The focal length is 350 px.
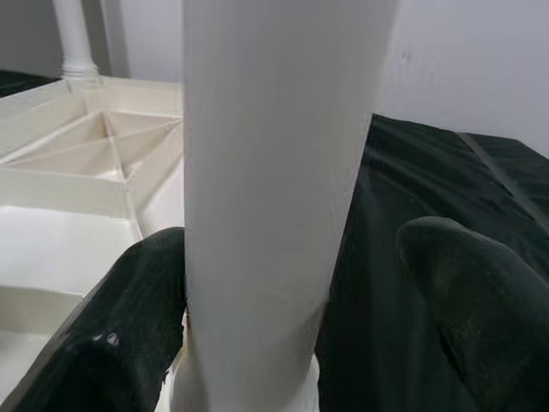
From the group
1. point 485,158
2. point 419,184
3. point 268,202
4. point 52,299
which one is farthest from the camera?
point 485,158

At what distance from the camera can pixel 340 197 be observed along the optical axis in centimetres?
6.7

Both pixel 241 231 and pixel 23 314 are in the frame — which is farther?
pixel 23 314

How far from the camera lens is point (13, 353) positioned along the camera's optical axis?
0.158 metres

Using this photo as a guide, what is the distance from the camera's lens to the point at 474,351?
6.7 cm

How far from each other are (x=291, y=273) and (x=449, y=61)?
0.523 meters

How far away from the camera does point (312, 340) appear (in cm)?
8.2

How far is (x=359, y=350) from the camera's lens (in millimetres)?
173

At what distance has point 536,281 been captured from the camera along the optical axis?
6.4 centimetres

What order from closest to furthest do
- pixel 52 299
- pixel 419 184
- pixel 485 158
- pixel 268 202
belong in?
1. pixel 268 202
2. pixel 52 299
3. pixel 419 184
4. pixel 485 158

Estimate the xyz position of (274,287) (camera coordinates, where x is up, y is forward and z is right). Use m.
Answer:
(-0.017, 0.069, 0.000)

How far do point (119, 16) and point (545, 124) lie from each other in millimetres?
659

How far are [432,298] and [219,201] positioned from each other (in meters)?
0.056

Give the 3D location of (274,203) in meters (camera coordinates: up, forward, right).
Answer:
(0.000, 0.060, 0.000)

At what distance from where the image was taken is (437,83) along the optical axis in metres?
0.497

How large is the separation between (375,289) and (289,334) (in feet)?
0.498

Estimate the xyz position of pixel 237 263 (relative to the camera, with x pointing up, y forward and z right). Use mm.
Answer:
(-12, 67, -7)

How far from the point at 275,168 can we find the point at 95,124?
1.351 ft

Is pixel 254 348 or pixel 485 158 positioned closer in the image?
pixel 254 348

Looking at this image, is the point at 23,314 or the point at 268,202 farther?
the point at 23,314

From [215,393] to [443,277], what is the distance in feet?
0.193

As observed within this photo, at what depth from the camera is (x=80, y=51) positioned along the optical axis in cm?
46.4

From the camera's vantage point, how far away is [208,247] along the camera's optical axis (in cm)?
6.8
